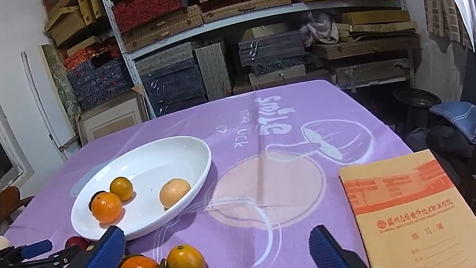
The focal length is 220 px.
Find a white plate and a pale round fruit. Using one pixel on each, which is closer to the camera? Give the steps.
White plate: pixel (156, 163), depth ~ 42.9 cm
Pale round fruit: pixel (176, 187), depth ~ 28.2 cm
Depths: 28.2 < 42.9
Closer to the camera: pale round fruit
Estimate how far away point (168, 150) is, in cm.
43.1
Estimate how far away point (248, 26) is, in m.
1.21
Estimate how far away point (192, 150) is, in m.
0.39
